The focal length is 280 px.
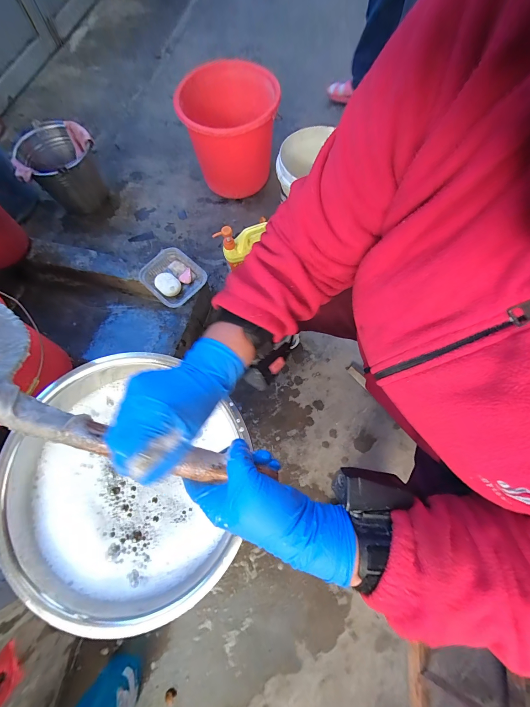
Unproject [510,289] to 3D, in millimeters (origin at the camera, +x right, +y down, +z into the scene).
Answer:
(160, -41, 182)

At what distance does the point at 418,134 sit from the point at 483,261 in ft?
0.302

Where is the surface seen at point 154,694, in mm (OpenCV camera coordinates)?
(-248, 765, 628)

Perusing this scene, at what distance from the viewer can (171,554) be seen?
0.442 metres

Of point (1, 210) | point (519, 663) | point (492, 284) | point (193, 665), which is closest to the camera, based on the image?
point (492, 284)

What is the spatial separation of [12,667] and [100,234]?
1.147m

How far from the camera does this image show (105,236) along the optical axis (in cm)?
105.2

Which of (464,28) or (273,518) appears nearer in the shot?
(464,28)

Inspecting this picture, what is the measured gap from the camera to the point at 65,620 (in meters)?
0.384

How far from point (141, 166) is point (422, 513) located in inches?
57.56

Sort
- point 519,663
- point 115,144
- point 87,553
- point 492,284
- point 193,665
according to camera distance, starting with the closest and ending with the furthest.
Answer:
point 492,284 → point 519,663 → point 87,553 → point 193,665 → point 115,144

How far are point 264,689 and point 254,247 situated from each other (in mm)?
931

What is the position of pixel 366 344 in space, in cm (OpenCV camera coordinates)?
(10.6, -0.9, 29.2)

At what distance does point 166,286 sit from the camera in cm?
79.8

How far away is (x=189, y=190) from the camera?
1.152m

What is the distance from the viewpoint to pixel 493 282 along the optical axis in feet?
0.625

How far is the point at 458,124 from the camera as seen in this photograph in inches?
6.06

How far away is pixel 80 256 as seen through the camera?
867 mm

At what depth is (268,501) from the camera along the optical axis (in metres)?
0.249

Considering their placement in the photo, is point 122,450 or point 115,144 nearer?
point 122,450

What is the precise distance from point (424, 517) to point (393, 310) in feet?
0.615

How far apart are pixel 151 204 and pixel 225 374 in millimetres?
1099
